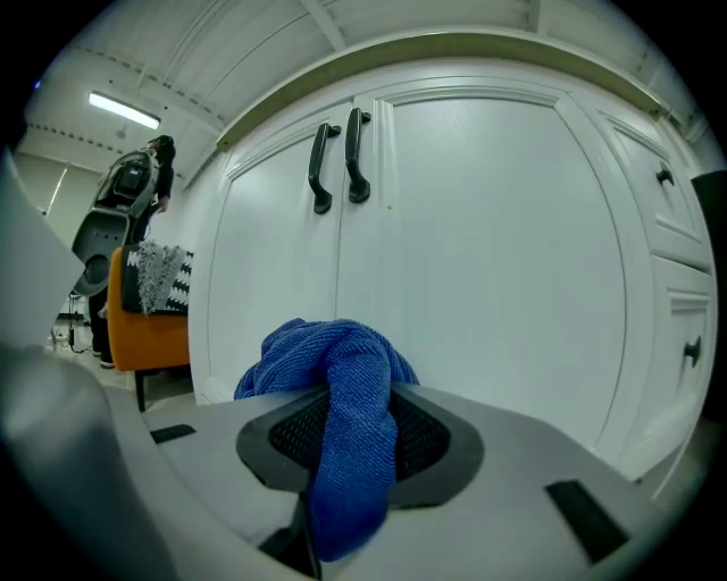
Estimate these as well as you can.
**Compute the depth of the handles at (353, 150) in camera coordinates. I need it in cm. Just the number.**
10.8

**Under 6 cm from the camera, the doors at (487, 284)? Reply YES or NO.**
NO

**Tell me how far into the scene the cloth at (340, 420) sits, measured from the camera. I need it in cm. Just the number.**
7.6

